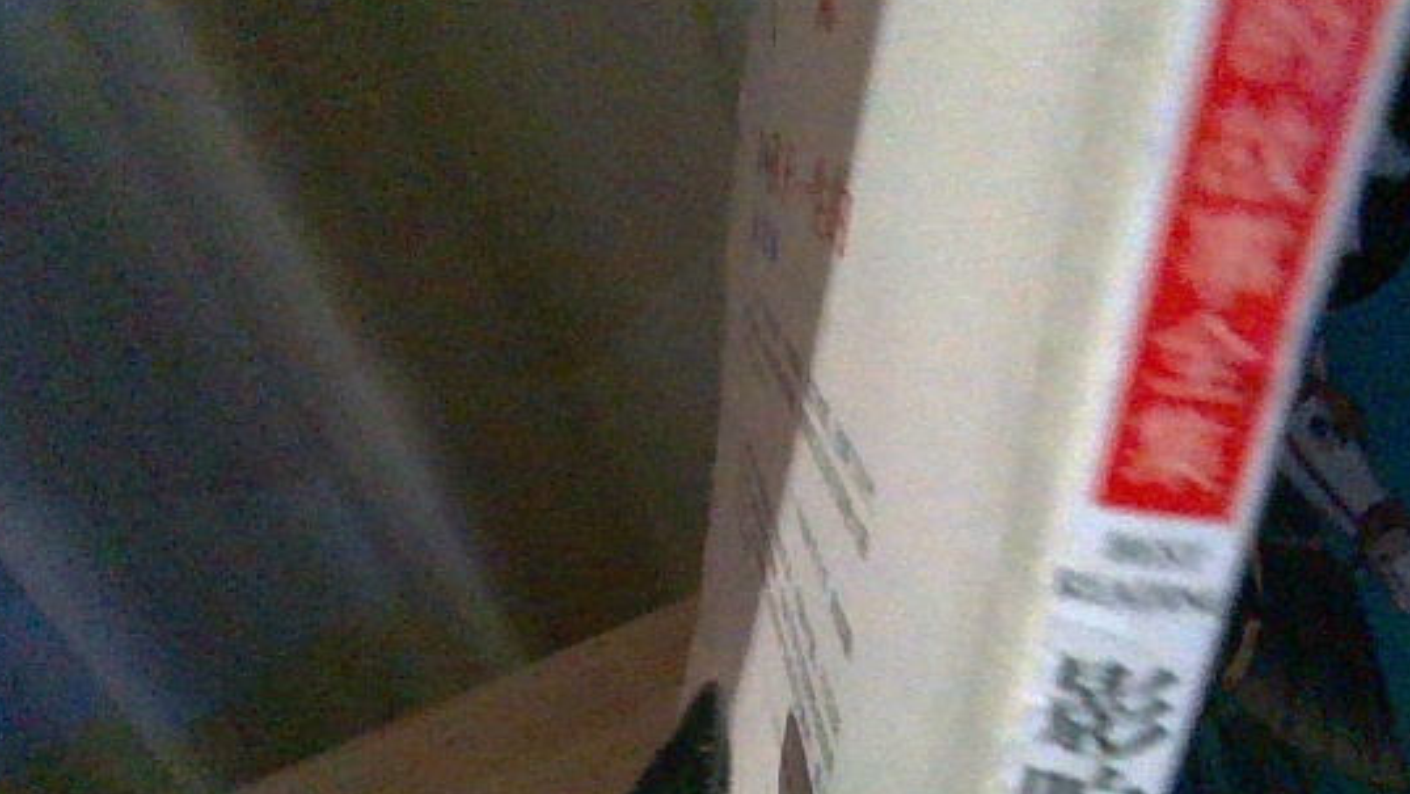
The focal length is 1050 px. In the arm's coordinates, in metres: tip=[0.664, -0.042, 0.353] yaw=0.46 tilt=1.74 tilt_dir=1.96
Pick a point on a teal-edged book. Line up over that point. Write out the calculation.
Teal-edged book: pixel (1387, 648)
Spot straight below the gripper: (808, 722)
Gap right in the picture ≈ 0.060 m
Gap up in the picture ≈ 0.011 m
Picture right, in the arm's axes = (cos(yaw), sin(yaw)) = (cos(0.46), sin(0.46)) = (0.896, 0.444)
Picture up, in the arm's axes = (-sin(yaw), cos(yaw)) = (-0.444, 0.896)
Move = gap right × picture right + gap up × picture up = 0.060 × (0.896, 0.444) + 0.011 × (-0.444, 0.896) = (0.049, 0.036) m
New position = tip + move = (0.664, -0.042) + (0.049, 0.036) = (0.713, -0.006) m
Length of the move = √(0.049² + 0.036²) = 0.061 m
Already lined up (within 0.02 m)? 0.061 ≥ 0.02, so no
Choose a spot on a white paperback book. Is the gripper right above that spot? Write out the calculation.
White paperback book: pixel (981, 383)
Spot straight below the gripper: (808, 722)
Gap right in the picture ≈ 0.020 m
Gap up in the picture ≈ -0.029 m (measured in the arm's xy plane; from this camera angle, the point appears above the landing spot)
Picture right, in the arm's axes = (cos(yaw), sin(yaw)) = (cos(0.46), sin(0.46)) = (0.896, 0.444)
Picture up, in the arm's axes = (-sin(yaw), cos(yaw)) = (-0.444, 0.896)
Move = gap right × picture right + gap up × picture up = 0.020 × (0.896, 0.444) + (-0.029) × (-0.444, 0.896) = (0.031, -0.017) m
New position = tip + move = (0.664, -0.042) + (0.031, -0.017) = (0.695, -0.059) m
Length of the move = √(0.031² + (-0.017)²) = 0.035 m
Lined up (within 0.02 m)? 0.035 ≥ 0.02, so no
